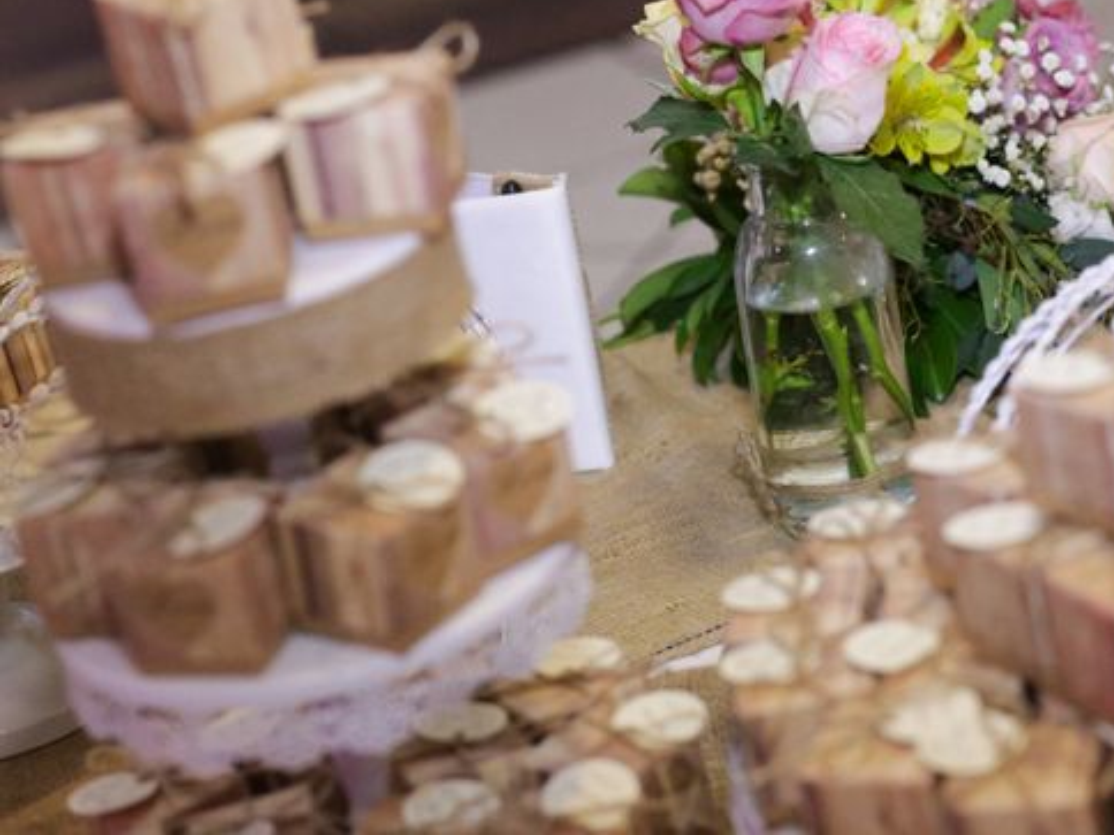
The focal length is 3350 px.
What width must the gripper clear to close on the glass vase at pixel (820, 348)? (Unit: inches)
2.9
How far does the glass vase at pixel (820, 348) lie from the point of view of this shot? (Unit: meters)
1.533
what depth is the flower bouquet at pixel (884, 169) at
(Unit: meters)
1.533
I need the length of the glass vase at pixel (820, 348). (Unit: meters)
0.149
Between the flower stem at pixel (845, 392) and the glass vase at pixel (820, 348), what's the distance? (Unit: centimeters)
2.4
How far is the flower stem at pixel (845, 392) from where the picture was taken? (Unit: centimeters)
152.6
